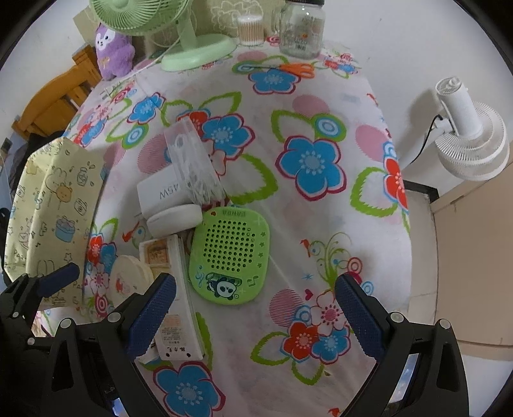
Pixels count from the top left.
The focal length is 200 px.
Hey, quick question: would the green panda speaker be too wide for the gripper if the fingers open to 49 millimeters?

Yes.

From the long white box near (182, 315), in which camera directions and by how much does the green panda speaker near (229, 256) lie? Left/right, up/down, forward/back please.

Right: 41 millimeters, up: 52 millimeters, forward: 25 millimeters.

